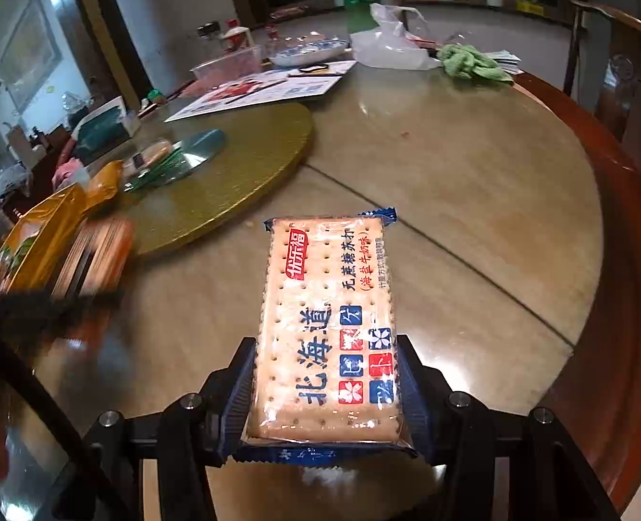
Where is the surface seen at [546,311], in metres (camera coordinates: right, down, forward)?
(0.132, 0.029, 0.134)

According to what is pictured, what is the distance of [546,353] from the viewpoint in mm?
120

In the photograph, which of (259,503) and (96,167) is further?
(96,167)

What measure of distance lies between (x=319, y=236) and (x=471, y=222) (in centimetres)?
11.9

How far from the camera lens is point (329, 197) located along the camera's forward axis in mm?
239

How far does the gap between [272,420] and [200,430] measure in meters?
0.033

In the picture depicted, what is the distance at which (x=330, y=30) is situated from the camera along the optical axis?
1180 millimetres

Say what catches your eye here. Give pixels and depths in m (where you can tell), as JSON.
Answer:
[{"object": "orange-edged cracker pack", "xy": [102, 254], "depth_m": 0.178}, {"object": "wooden chair", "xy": [626, 37]}, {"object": "green cloth", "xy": [472, 64], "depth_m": 0.318}, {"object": "plastic bag", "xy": [390, 44], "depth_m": 0.341}, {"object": "blue-edged cracker pack", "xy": [328, 306], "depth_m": 0.120}, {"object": "marble table", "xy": [448, 191], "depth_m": 0.214}]

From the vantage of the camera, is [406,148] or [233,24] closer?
[406,148]

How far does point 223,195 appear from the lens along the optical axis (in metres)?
0.246

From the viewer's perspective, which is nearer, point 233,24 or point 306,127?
point 306,127

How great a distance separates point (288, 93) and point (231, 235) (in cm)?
26.6

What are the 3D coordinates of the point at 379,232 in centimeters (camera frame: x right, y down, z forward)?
(2.9, -1.4, 14.3)

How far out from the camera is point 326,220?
149mm

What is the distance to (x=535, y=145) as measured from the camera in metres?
0.229

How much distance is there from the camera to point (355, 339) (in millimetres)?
110

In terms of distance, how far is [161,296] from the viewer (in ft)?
0.697

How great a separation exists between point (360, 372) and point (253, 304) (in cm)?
10.6
